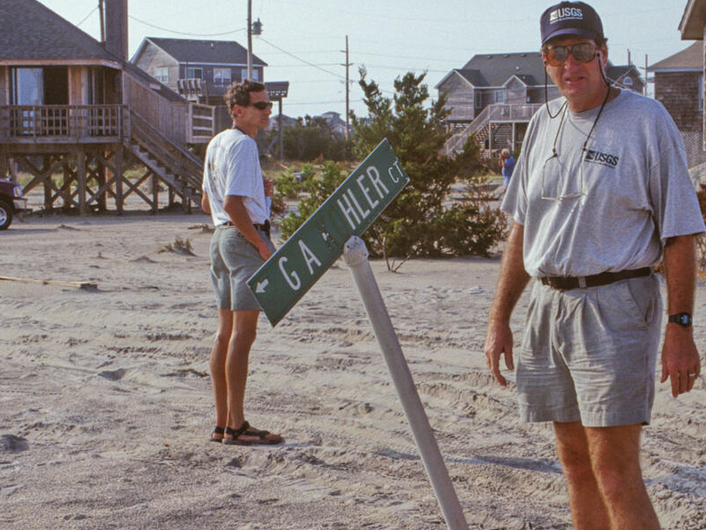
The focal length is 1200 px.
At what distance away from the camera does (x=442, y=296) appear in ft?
44.6

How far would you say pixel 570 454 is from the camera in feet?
12.9

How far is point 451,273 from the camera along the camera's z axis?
1653 cm

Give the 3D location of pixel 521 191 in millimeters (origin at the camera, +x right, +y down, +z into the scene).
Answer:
(574, -252, 4097)

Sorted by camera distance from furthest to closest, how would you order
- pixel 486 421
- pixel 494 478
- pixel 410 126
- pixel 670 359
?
pixel 410 126 → pixel 486 421 → pixel 494 478 → pixel 670 359

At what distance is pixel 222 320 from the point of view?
6964 mm

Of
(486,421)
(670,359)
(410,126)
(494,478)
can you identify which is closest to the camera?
(670,359)

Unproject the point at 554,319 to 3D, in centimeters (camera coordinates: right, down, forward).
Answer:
(65, 17, 383)

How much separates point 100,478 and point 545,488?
7.57ft

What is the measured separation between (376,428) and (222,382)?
1139mm

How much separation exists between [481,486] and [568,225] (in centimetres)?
271

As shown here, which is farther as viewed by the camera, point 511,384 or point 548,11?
point 511,384

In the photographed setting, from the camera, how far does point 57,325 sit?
12.3m

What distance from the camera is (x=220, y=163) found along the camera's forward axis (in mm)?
6660

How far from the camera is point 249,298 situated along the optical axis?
6.58 metres

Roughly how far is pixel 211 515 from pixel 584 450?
228 centimetres

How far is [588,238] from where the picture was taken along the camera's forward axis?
12.3 feet

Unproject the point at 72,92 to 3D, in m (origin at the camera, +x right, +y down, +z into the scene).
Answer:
(-8.13, -4.99, 35.64)

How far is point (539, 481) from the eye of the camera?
20.3ft

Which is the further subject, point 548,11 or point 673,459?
point 673,459

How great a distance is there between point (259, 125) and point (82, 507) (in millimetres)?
2331

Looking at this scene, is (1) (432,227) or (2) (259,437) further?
(1) (432,227)

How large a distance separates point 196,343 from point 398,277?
5.88 metres
